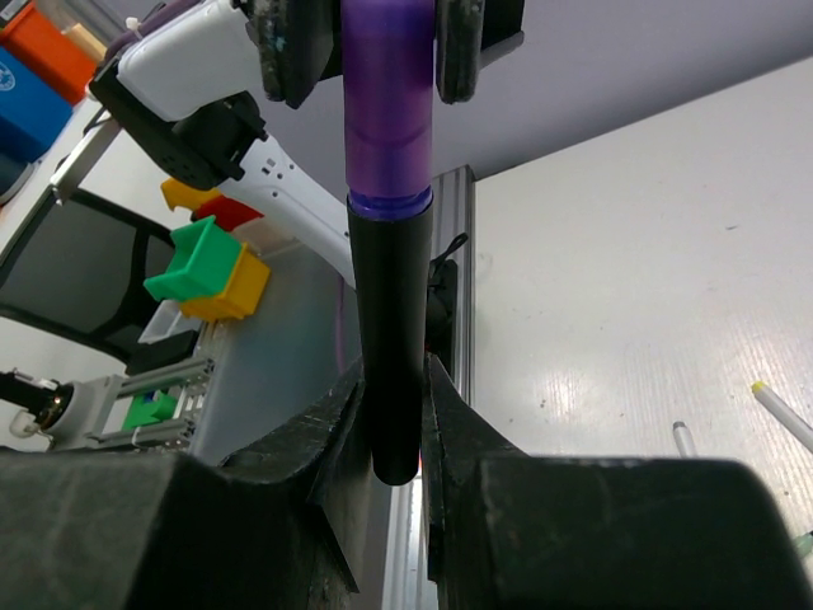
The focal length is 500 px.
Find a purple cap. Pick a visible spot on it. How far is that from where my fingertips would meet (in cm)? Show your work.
Where the fingertips would meet: at (398, 364), depth ≈ 14.9 cm
Purple cap: at (388, 34), depth ≈ 7.3 cm
Ahead = object depth − fingertip depth = 7.3 − 14.9 = -7.6 cm
Right of the fingertips ≈ 0.1 cm
Down from the fingertips ≈ -5.8 cm
Total distance = √(ahead² + right² + down²) = √((-7.6)² + 0.1² + (-5.8)²) = 9.6 cm
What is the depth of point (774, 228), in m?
0.518
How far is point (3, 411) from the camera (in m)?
0.958
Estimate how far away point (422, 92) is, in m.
0.080
